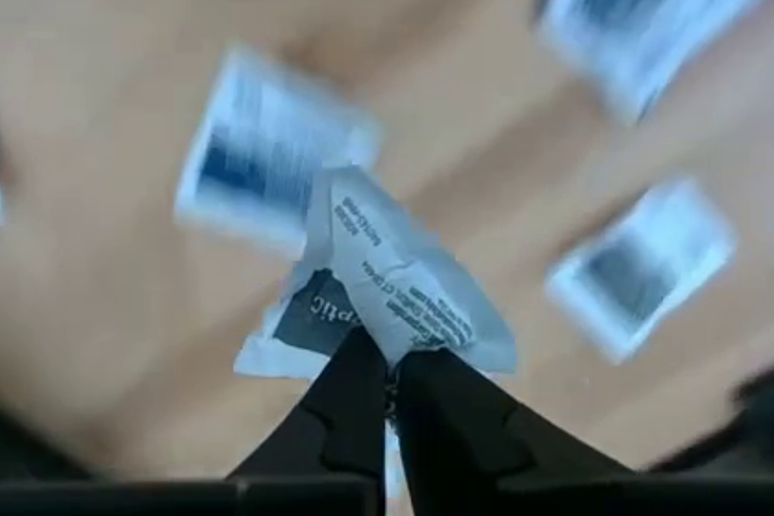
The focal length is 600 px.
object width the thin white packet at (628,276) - 6 centimetres
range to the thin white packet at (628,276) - 21 centimetres
